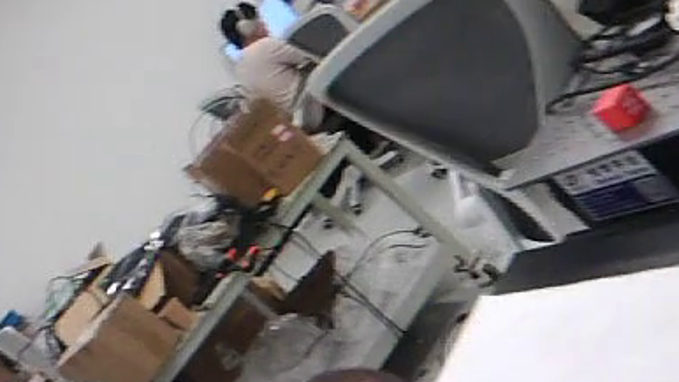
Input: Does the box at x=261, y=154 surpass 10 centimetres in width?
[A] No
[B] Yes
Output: [B]
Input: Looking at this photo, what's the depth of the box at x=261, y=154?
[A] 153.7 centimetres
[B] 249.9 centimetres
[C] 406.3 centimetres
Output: [B]
